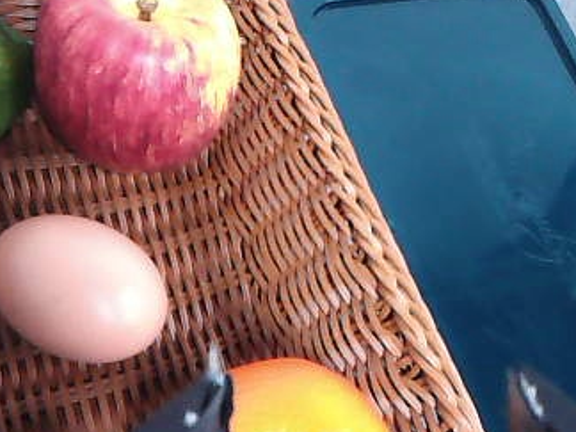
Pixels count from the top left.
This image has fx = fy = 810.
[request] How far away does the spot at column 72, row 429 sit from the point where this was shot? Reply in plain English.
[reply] The spot at column 72, row 429 appears at a camera distance of 281 mm.
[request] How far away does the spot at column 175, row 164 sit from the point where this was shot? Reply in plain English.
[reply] The spot at column 175, row 164 appears at a camera distance of 306 mm.
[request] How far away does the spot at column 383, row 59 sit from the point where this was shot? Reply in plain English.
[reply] The spot at column 383, row 59 appears at a camera distance of 399 mm.
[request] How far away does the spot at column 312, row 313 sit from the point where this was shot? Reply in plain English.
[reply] The spot at column 312, row 313 appears at a camera distance of 298 mm.
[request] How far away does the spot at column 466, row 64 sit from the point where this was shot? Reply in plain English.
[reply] The spot at column 466, row 64 appears at a camera distance of 413 mm.
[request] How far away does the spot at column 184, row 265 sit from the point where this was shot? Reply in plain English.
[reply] The spot at column 184, row 265 appears at a camera distance of 317 mm.
